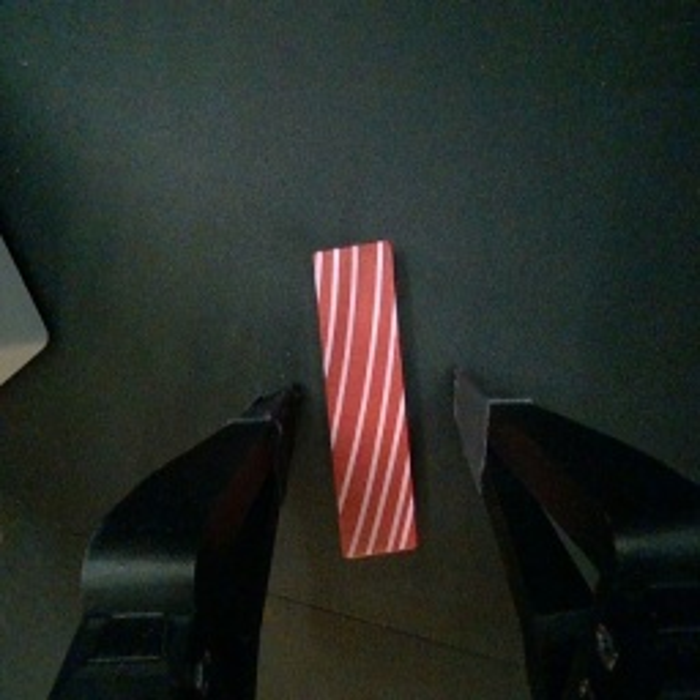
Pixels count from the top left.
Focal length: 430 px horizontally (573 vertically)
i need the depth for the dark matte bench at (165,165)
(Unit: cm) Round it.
16
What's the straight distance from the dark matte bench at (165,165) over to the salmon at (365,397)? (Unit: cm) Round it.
10
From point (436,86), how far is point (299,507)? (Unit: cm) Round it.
13
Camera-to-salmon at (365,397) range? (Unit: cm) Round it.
14
